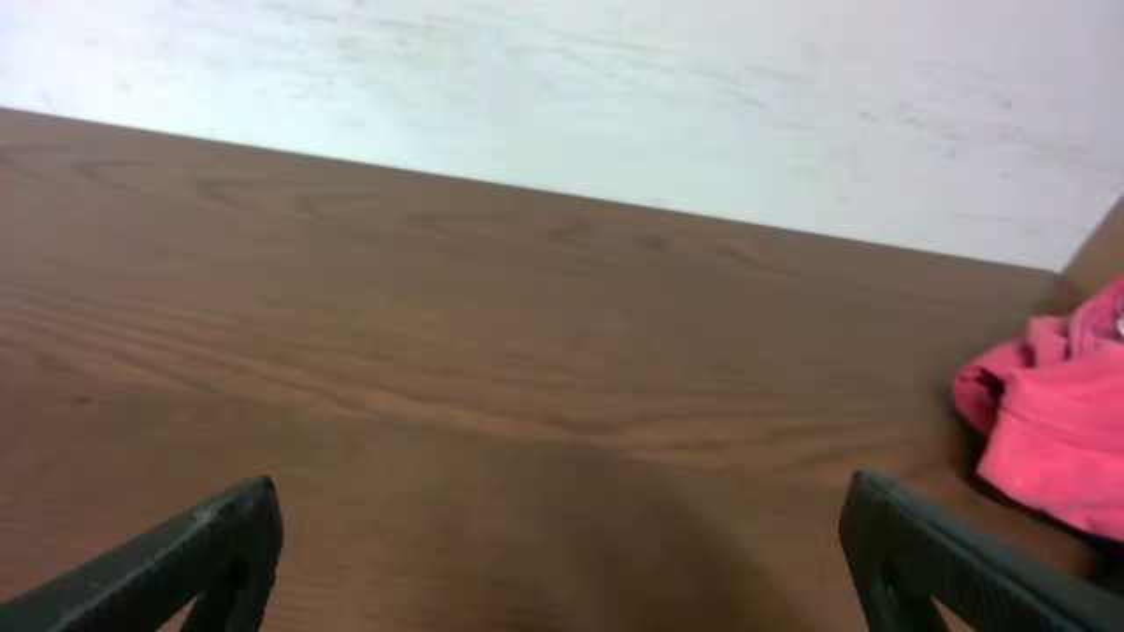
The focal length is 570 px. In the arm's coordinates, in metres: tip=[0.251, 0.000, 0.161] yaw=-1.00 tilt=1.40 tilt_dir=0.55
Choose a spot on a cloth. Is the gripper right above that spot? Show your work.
Cloth: at (1040, 388)
Spot straight below the gripper: below the picture
Error right in the picture ≈ 0.278 m
Error up in the picture ≈ 0.178 m
Picture right, in the arm's axes = (cos(yaw), sin(yaw)) = (cos(-1.00), sin(-1.00)) = (0.540, -0.841)
Picture up, in the arm's axes = (-sin(yaw), cos(yaw)) = (0.841, 0.540)
Move = error right × picture right + error up × picture up = 0.278 × (0.540, -0.841) + 0.178 × (0.841, 0.540) = (0.300, -0.138) m
New position = tip + move = (0.251, 0.000) + (0.300, -0.138) = (0.551, -0.138) m
Distance to move = √(0.300² + (-0.138)²) = 0.330 m
Lined up (within 0.02 m)? 0.330 ≥ 0.02, so no
